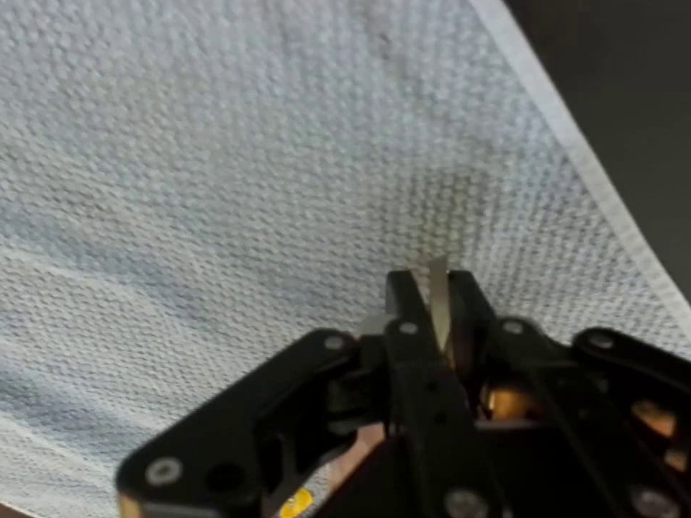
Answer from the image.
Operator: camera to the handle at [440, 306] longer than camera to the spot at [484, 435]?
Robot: yes
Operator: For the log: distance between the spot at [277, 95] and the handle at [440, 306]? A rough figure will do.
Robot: 3in
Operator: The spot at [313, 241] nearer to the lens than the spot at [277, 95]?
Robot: no
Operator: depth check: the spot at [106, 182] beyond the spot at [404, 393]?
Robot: yes
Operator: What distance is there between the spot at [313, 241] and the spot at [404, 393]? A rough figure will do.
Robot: 4in
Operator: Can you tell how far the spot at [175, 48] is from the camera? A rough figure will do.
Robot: 6in
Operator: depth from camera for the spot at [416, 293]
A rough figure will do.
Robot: 6in
